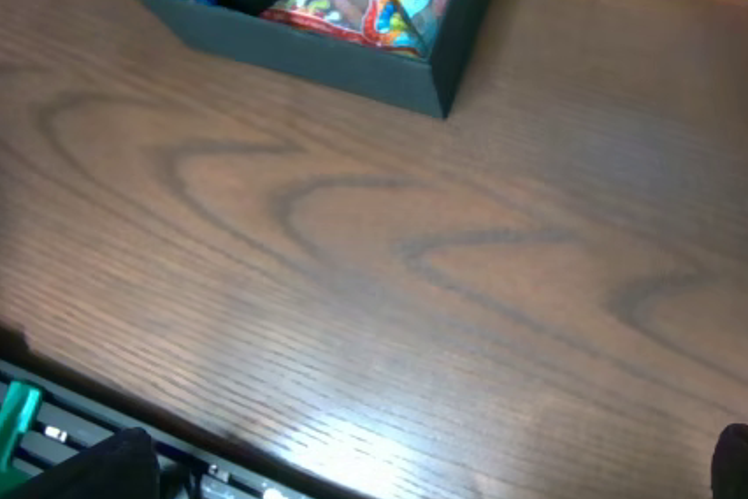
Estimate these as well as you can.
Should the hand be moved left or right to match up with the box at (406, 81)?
left
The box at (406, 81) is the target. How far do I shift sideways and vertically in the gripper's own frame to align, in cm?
left 1.4; up 2.7
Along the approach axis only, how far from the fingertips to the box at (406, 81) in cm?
28.9
